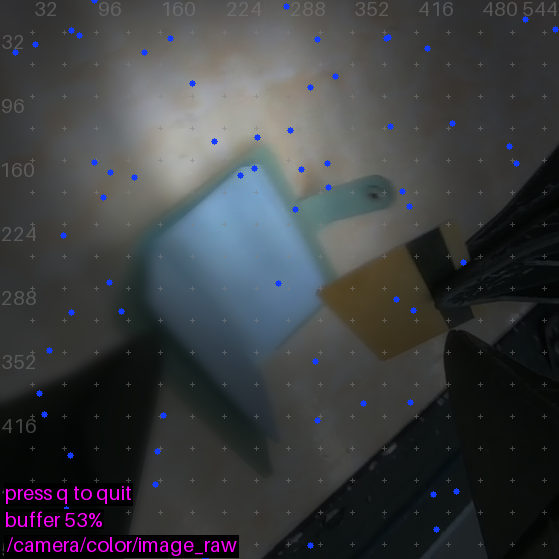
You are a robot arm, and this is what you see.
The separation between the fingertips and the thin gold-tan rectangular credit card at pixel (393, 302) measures fifty-nine millimetres.
